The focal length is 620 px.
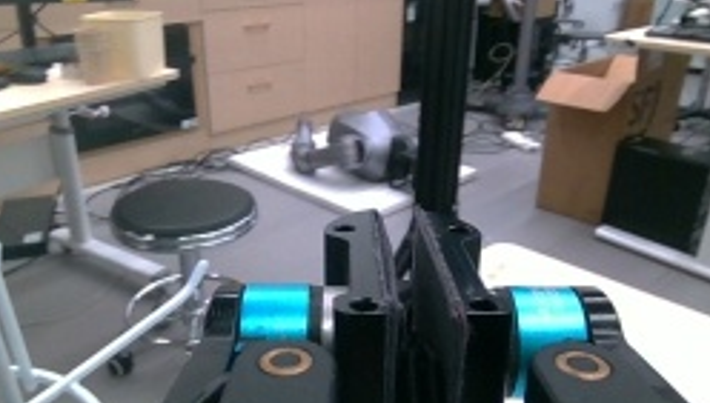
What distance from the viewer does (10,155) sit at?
1.705 m

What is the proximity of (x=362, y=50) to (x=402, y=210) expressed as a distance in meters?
1.385

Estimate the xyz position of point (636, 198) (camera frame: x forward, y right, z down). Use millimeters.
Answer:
(2092, 936, -7)

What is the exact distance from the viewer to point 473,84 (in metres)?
3.831

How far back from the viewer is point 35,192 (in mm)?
2359

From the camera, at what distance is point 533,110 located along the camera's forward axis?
3.518 meters

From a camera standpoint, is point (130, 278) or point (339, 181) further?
point (339, 181)

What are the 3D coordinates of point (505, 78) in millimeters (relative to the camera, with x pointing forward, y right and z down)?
(3741, 883, -722)

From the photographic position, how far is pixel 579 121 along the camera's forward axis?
7.215 ft

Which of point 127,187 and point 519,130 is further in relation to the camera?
point 519,130

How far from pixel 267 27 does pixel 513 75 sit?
1.517m

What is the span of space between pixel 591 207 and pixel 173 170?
5.663 ft

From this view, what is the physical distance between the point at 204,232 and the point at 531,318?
1214 millimetres

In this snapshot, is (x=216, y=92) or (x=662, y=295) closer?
(x=662, y=295)

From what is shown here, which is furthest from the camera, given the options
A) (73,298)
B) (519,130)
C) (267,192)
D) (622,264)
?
(519,130)

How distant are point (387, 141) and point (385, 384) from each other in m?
2.407

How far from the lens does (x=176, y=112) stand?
2.897 meters

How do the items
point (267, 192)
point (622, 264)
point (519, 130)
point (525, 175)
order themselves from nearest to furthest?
1. point (622, 264)
2. point (267, 192)
3. point (525, 175)
4. point (519, 130)

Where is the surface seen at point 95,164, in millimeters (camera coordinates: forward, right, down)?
(2528, -1064, -151)

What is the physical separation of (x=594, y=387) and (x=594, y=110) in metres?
2.168

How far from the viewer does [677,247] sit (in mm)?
2021

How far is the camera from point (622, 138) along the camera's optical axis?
214.8 cm

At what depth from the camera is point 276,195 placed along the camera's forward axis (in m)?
2.487
